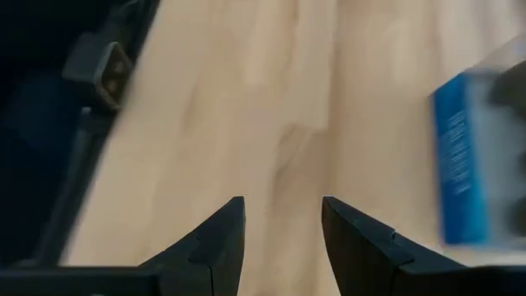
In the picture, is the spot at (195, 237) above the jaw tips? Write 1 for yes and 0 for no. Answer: 0.
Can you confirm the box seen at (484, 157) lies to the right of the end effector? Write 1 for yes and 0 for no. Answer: 1
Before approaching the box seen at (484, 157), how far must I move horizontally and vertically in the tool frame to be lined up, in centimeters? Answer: 18 centimeters right, 3 centimeters down.
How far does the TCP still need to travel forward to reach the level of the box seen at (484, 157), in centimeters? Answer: Approx. 13 centimeters.
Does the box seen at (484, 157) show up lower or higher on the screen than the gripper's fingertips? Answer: Higher.
